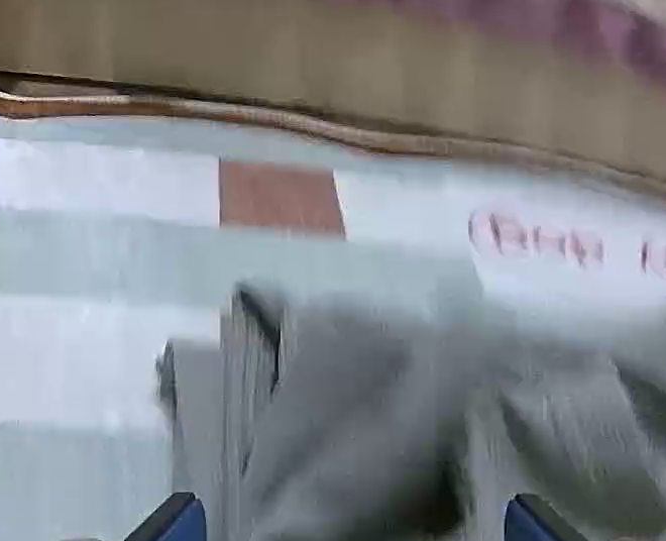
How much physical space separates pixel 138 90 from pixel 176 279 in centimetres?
18.9

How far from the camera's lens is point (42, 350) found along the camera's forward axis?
0.298 m

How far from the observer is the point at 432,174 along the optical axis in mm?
484

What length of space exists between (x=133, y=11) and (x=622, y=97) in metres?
0.348

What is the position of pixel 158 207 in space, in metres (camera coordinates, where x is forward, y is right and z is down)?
(0.389, -0.091, -0.034)

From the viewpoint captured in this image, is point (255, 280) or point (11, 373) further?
point (255, 280)

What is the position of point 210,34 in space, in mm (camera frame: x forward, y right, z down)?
(467, -79, -153)

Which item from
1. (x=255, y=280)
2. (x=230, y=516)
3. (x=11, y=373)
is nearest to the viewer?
(x=230, y=516)

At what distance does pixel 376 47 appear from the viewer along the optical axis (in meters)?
0.485

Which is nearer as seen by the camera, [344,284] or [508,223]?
[344,284]

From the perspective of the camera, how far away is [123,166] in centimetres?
41.0

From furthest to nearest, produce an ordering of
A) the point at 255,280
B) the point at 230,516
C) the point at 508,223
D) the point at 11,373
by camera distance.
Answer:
1. the point at 508,223
2. the point at 255,280
3. the point at 11,373
4. the point at 230,516

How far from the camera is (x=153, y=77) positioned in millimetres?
481

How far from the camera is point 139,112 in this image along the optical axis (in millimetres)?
459

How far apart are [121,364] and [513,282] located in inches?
8.73

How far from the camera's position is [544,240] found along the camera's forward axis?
18.01 inches

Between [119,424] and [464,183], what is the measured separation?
0.959 feet

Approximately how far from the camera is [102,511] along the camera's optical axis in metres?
0.250

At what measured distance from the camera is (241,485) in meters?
0.242

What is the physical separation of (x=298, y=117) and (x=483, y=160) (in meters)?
0.133

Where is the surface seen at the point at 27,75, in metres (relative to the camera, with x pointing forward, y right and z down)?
(0.466, -0.204, -0.134)

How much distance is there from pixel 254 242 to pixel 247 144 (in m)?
0.096
